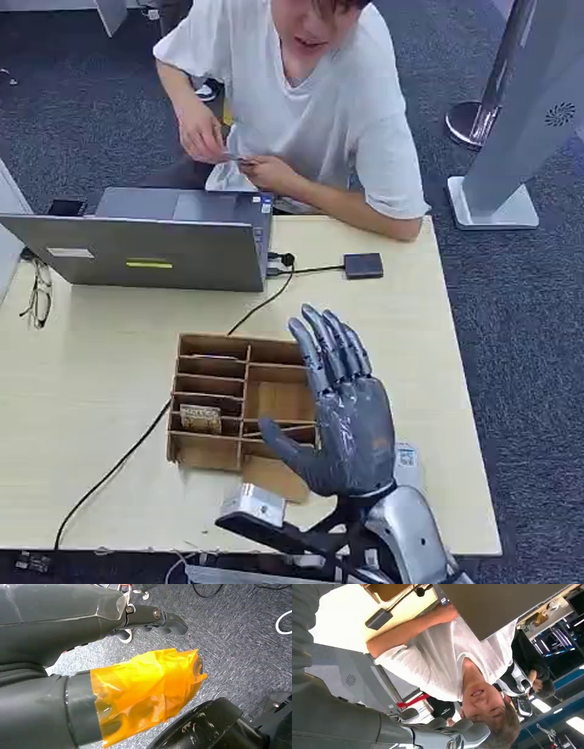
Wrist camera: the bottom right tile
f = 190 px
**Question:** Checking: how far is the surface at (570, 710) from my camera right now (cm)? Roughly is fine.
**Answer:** 328 centimeters

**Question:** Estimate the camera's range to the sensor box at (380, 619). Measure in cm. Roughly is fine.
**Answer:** 52 centimeters

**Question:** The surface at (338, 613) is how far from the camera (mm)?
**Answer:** 438 millimeters

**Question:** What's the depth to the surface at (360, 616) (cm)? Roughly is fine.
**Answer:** 49 centimeters

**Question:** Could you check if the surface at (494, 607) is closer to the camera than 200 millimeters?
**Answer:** no

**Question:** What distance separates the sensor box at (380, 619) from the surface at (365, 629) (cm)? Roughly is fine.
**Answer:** 6 centimeters

